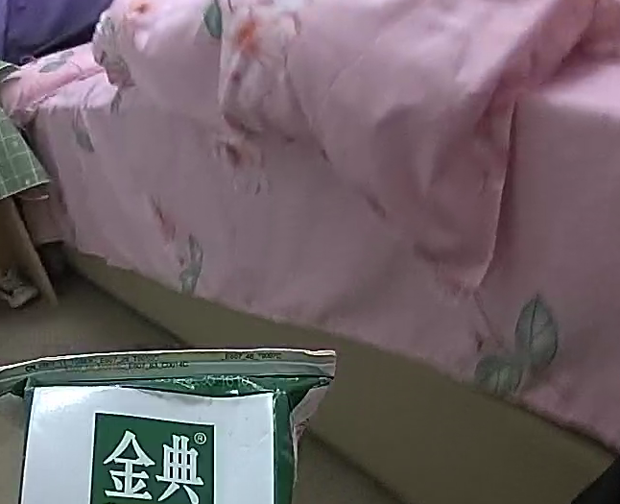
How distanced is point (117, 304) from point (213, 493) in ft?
4.736

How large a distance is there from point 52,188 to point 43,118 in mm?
213

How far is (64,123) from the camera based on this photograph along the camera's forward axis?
1.151 m

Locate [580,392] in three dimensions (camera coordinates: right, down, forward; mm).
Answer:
(222, 94, 436)

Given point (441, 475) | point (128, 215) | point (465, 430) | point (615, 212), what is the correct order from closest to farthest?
point (615, 212) < point (465, 430) < point (441, 475) < point (128, 215)

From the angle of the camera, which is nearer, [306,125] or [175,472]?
[175,472]

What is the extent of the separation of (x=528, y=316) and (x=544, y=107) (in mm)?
166

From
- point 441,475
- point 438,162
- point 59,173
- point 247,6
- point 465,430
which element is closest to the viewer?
point 438,162

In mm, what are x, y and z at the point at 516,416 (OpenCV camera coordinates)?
(193, 133, 505)

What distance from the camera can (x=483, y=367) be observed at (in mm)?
517

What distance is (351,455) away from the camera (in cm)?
79.5

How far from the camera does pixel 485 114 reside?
39.8 cm

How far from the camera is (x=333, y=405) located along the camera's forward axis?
0.778m

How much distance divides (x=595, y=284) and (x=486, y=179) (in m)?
0.106

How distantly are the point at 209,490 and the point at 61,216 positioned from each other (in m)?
1.448

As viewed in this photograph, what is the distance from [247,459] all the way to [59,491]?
0.124 feet

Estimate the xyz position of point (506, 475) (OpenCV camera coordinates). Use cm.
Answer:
(20.4, 20.3, 54.0)

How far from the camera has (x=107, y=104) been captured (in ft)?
3.083

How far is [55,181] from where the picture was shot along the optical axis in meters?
1.355

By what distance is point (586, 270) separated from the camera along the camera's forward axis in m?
0.398

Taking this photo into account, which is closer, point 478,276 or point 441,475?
point 478,276

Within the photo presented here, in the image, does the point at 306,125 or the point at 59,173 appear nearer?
the point at 306,125

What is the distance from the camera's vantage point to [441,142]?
40.2 centimetres
